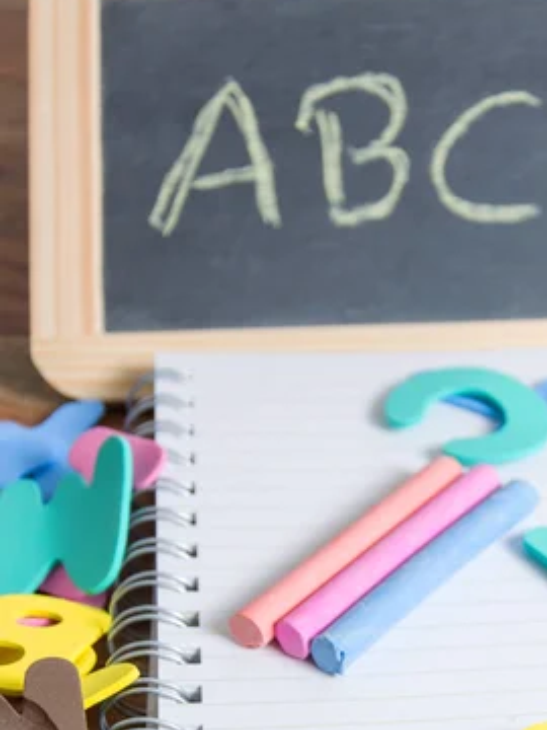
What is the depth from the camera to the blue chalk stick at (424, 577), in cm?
76.2
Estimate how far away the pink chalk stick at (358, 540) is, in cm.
76.6
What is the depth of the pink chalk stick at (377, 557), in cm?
76.4
